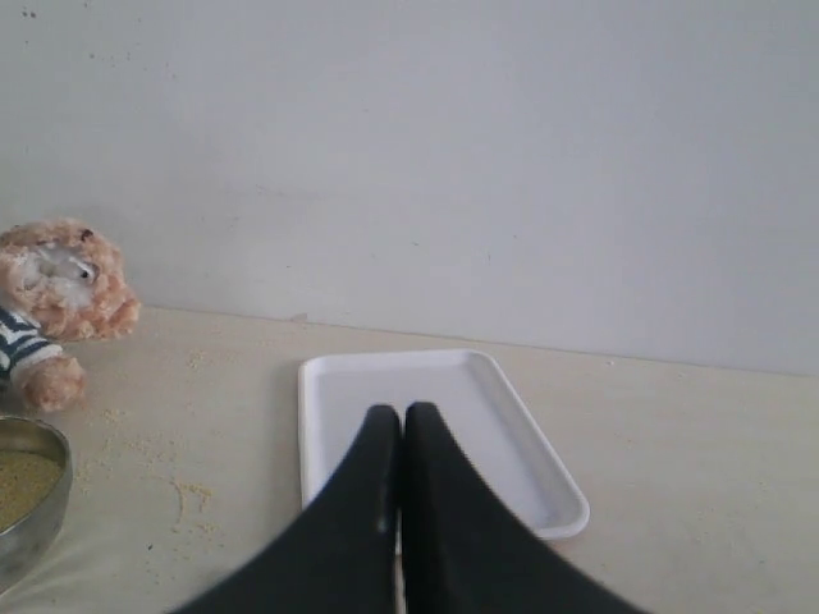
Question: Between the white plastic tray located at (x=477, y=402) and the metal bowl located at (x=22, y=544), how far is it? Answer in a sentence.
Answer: Between the metal bowl located at (x=22, y=544) and the white plastic tray located at (x=477, y=402), the distance is 36.9 centimetres.

